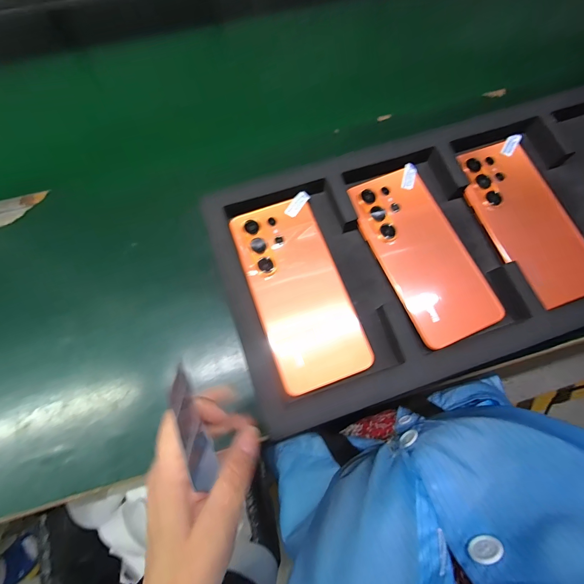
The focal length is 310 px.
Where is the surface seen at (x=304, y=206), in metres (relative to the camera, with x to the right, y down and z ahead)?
(0.012, -0.082, 0.296)

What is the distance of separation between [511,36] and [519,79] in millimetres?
164

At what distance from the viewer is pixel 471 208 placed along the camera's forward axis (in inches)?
11.95

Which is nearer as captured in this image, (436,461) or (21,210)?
(436,461)

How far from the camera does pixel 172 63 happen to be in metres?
0.939

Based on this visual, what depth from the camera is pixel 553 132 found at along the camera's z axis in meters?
0.310

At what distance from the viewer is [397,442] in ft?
0.949

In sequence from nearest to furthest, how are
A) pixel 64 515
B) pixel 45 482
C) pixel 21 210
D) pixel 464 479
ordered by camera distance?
1. pixel 464 479
2. pixel 45 482
3. pixel 21 210
4. pixel 64 515

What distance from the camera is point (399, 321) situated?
0.270m

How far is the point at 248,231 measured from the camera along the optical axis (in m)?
0.287

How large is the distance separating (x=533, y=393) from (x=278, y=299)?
47.59 inches

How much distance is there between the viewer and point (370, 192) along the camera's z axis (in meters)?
0.301

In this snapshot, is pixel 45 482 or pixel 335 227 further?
pixel 45 482

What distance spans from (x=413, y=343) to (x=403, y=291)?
0.046 m

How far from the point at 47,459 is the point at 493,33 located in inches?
63.44

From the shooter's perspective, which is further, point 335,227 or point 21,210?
point 21,210

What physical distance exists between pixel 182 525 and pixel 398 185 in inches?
12.55

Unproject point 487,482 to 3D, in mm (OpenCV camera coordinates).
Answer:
(147, 143, 232)

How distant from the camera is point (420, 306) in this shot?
0.271 meters

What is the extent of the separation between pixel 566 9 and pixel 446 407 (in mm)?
1519

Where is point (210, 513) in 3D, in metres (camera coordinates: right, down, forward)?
(-0.047, 0.127, 0.177)

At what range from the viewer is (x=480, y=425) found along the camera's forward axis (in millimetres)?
269

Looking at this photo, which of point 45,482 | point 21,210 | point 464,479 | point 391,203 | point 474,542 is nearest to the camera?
point 474,542
